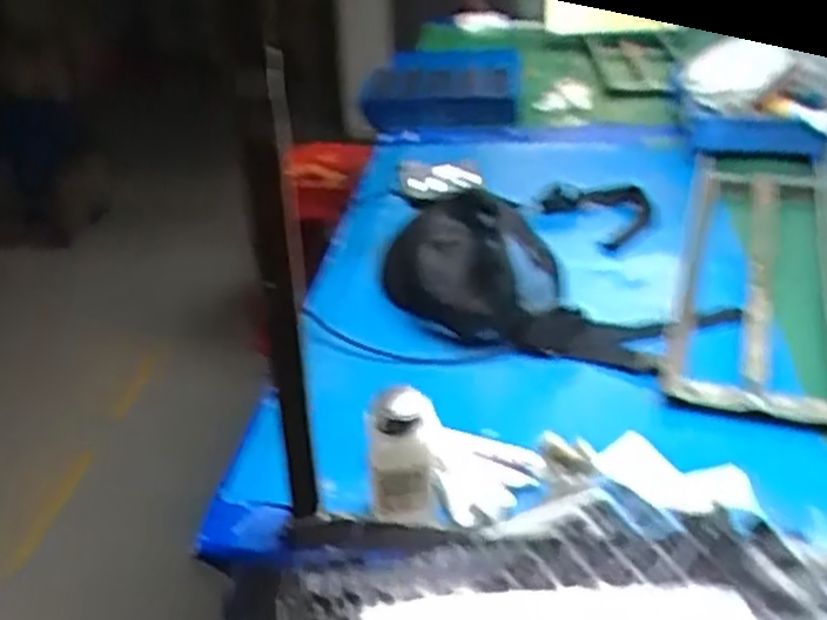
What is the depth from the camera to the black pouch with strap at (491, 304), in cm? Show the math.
Opposite edges: (399, 230), (658, 368)
True size parallel to the image plane ≈ 33.5 cm
Size in the image = sqrt((658 - 399)^2 + (368 - 230)^2) = 293 px
Focal length ≈ 900 px
Depth = focal length * true size / size in the image = 900 * 33.5 / 293 = 102.9 cm
